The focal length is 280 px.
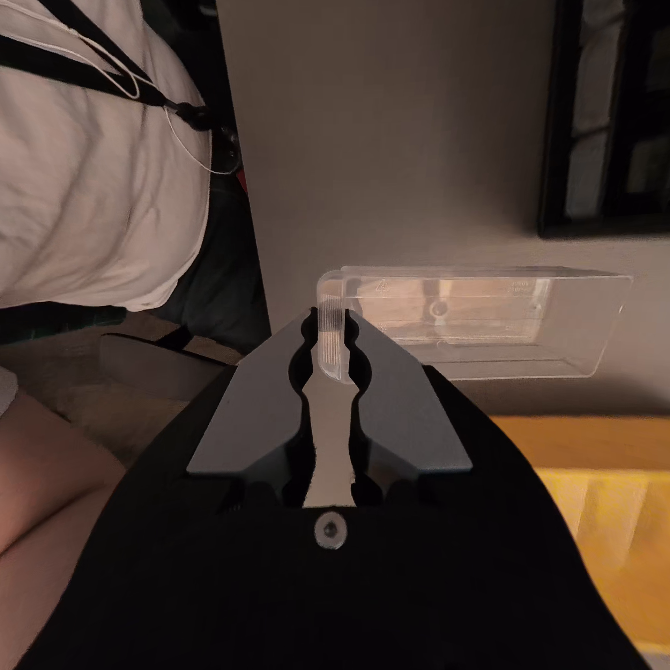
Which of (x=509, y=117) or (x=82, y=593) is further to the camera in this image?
(x=509, y=117)

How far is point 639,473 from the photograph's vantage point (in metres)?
0.222

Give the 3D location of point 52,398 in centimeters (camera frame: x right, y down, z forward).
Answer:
(-129.0, 29.0, 128.2)

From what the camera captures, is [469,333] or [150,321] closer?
[469,333]

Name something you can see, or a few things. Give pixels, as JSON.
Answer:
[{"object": "clear plastic drawer", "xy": [489, 326]}]

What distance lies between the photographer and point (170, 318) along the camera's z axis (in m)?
0.483

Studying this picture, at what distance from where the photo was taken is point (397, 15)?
22.7cm

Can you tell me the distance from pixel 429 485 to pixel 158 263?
40.1cm

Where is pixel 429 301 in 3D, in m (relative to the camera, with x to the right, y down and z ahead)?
(0.061, -0.021, 0.181)

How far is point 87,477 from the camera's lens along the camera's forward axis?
9.69 inches

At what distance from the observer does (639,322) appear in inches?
11.14

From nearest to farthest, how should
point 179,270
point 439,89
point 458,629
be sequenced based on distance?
point 458,629 → point 439,89 → point 179,270

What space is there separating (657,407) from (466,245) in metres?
0.282

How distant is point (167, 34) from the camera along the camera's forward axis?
375mm

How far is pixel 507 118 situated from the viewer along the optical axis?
9.50 inches

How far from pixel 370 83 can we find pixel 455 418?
29.2 centimetres

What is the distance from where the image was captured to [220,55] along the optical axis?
1.189ft

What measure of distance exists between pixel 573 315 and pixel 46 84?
1.273 feet
